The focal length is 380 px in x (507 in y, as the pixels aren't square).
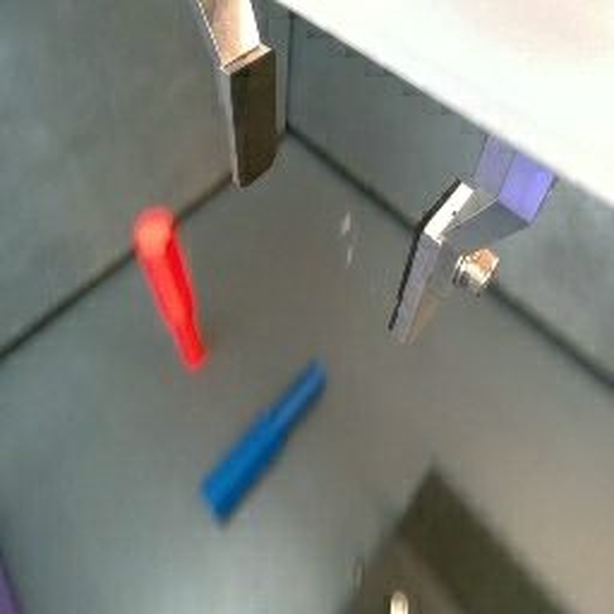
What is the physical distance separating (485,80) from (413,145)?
11.80 inches

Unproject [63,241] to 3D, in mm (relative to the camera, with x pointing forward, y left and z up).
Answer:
(304, 193, 42)

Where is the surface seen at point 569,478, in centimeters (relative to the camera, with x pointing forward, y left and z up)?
(24.4, -17.7, -8.3)

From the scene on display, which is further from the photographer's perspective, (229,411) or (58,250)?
(58,250)

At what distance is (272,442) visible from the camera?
0.241 m

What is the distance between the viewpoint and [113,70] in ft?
1.038

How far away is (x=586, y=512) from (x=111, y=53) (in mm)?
435

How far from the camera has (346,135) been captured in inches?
14.92

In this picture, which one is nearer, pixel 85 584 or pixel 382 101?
pixel 85 584

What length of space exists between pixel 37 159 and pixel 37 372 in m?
0.125

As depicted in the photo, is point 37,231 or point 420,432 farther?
point 37,231

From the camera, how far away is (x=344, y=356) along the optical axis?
0.289m

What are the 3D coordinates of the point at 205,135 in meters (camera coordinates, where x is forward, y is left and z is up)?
(0.362, 0.092, 0.127)

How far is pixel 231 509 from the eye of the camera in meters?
0.238

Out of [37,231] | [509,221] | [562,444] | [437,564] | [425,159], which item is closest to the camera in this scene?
[509,221]

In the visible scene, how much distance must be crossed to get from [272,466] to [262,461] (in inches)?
0.54

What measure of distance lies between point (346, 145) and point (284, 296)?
14.6cm

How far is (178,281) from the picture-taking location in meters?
0.228

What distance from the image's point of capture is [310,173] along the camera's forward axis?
1.272ft

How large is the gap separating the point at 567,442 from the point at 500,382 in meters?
0.050

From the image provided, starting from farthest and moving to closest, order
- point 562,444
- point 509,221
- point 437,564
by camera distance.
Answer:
point 562,444, point 437,564, point 509,221

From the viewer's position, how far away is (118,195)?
32.4 centimetres

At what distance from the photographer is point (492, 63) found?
0.064m
